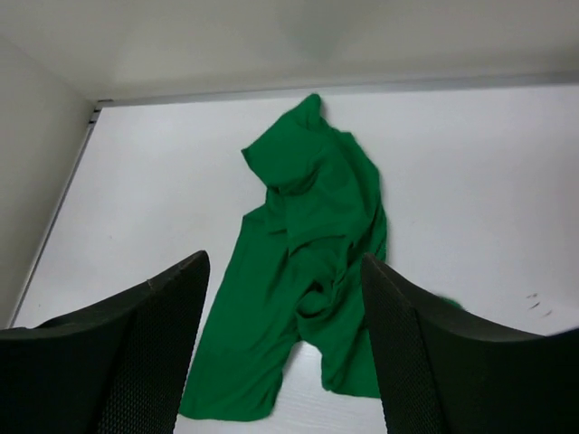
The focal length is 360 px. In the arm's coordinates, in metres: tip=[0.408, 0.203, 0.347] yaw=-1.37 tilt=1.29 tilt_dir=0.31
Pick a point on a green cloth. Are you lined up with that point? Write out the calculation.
Green cloth: pixel (290, 289)
Going straight down, the gripper lands at: (383, 328)
Gap right in the image ≈ -0.115 m
Gap up in the image ≈ 0.051 m
Image right, in the arm's axes = (cos(yaw), sin(yaw)) = (cos(-1.37), sin(-1.37)) = (0.199, -0.980)
Image up, in the arm's axes = (-sin(yaw), cos(yaw)) = (0.980, 0.199)
Move = gap right × image right + gap up × image up = -0.115 × (0.199, -0.980) + 0.051 × (0.980, 0.199) = (0.027, 0.123) m
Target = tip + move = (0.408, 0.203) + (0.027, 0.123) = (0.435, 0.326) m
Length of the move = √(0.027² + 0.123²) = 0.126 m
Lined up (within 0.02 m)? 0.126 ≥ 0.02, so no
